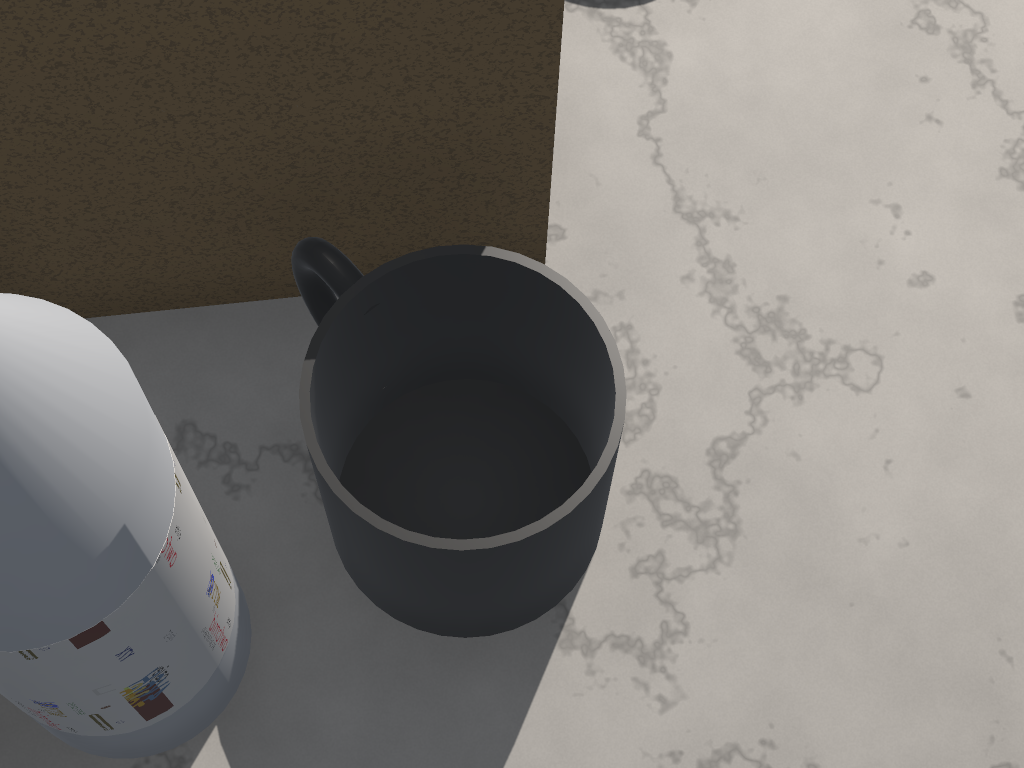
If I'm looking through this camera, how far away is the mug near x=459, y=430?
That's 592 millimeters.
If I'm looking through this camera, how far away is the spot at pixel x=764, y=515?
That's 587 millimeters.
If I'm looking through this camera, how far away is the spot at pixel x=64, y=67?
That's 464 millimeters.
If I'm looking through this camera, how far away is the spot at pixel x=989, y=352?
That's 610 millimeters.
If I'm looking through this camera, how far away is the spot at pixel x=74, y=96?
That's 478 millimeters.
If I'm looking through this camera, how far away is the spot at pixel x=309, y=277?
That's 551 millimeters.
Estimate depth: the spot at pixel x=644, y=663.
About 568 millimeters from the camera.
